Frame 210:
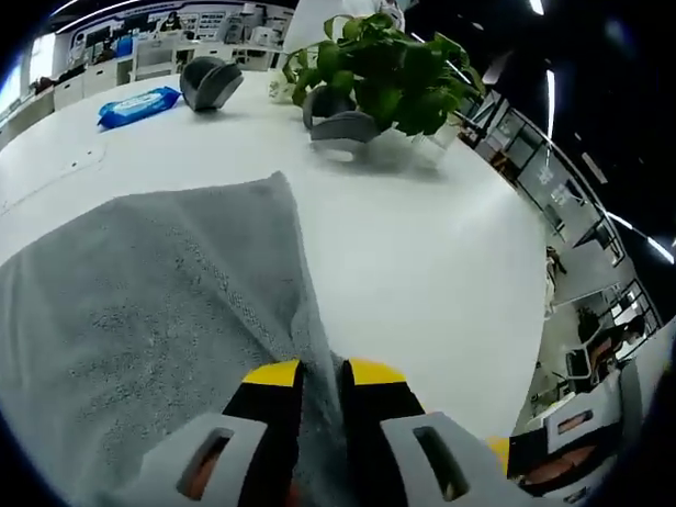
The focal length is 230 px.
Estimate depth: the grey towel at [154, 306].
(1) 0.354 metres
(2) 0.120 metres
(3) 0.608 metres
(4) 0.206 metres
2
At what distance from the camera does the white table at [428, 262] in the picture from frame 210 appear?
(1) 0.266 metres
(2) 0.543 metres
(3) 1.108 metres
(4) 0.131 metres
1
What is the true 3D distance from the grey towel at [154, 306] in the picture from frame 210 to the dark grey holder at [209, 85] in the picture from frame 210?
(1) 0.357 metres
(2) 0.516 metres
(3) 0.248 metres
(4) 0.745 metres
1
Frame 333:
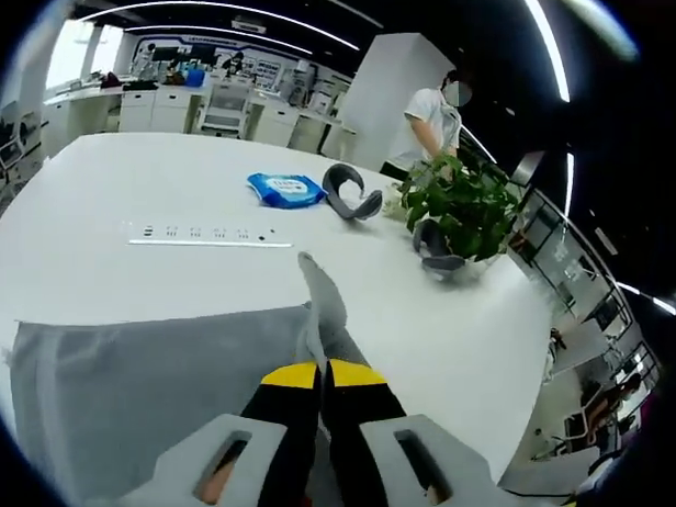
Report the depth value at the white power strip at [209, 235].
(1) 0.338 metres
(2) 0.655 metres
1
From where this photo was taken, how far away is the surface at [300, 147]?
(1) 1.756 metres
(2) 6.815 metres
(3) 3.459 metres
3
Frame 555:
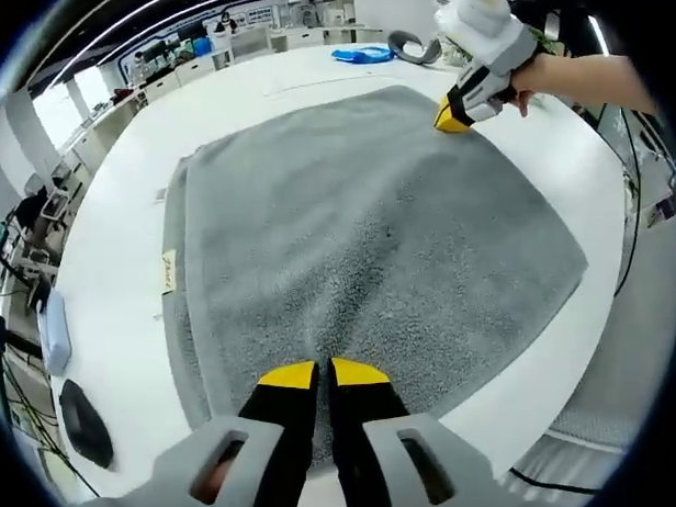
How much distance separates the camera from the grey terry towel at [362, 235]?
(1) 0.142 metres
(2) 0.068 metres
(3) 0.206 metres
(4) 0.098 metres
1
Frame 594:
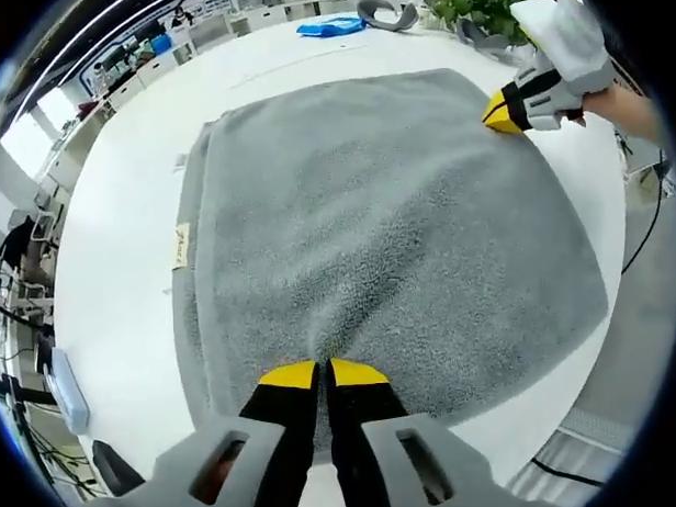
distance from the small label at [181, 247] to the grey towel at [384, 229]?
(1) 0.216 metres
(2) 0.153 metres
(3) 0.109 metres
2
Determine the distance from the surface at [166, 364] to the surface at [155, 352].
0.016 metres
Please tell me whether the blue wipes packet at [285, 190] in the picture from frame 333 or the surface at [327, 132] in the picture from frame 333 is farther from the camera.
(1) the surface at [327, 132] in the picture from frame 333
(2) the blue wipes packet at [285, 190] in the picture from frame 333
1
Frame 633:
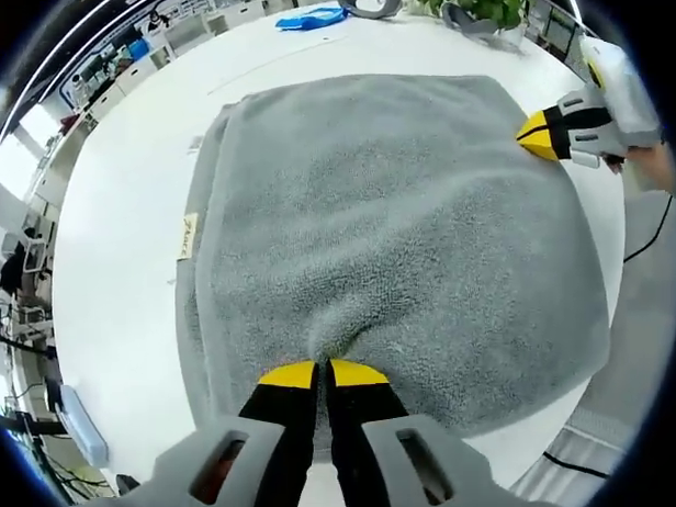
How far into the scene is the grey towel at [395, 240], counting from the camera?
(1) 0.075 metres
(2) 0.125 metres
2
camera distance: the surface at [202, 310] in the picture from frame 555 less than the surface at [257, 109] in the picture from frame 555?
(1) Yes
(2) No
1
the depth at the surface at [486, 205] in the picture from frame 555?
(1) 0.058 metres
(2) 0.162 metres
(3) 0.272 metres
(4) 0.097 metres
2
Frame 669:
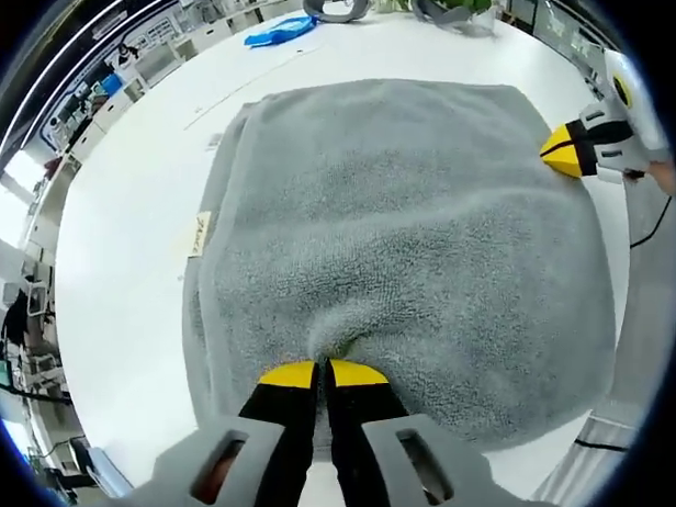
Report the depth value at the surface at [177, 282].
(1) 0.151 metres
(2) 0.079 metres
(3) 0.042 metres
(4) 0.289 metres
1
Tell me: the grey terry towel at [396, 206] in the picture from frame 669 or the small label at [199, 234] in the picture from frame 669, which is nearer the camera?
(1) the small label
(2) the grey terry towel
2
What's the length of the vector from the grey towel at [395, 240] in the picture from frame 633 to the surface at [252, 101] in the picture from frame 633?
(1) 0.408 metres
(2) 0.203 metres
2
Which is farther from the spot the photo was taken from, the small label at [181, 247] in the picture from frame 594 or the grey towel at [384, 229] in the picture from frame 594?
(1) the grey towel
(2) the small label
2
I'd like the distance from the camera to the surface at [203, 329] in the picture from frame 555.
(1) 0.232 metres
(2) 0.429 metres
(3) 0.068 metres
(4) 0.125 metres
4
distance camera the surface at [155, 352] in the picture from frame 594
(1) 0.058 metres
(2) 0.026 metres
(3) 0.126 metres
3
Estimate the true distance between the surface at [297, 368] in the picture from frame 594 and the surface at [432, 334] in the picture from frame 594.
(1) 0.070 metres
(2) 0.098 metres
1
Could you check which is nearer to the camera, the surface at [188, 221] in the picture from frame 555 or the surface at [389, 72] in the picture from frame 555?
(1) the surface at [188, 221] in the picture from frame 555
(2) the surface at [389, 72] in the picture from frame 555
1
